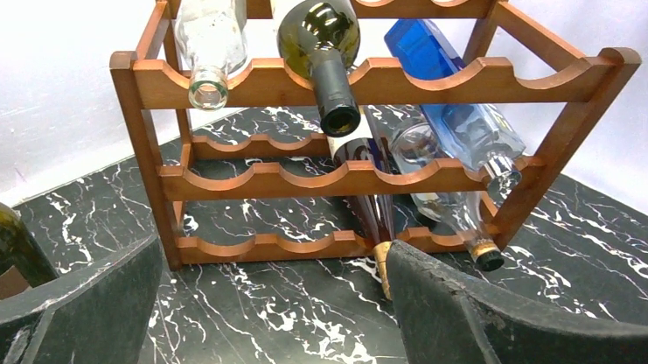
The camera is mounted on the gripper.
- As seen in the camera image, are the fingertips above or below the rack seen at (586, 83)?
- below
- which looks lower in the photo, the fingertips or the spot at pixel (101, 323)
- the spot at pixel (101, 323)
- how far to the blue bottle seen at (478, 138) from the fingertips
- 33.4 centimeters
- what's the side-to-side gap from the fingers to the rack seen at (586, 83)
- right: 27.4 centimeters
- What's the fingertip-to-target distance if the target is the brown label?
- 22.7 centimeters
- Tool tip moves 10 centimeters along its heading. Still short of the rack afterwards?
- yes
